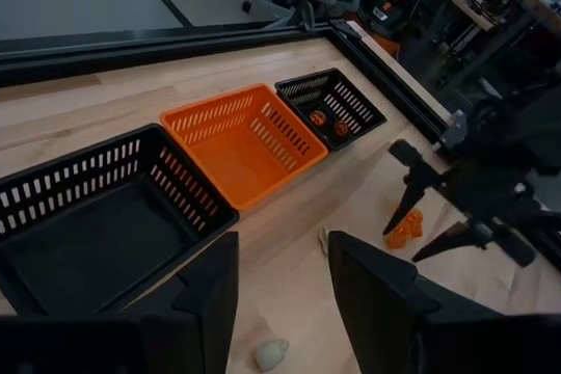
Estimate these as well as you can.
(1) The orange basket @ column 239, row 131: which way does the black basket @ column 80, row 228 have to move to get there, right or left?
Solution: right
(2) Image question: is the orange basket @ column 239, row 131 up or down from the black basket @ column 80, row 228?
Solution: up
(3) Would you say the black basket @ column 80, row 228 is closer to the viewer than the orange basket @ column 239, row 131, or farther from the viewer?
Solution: closer
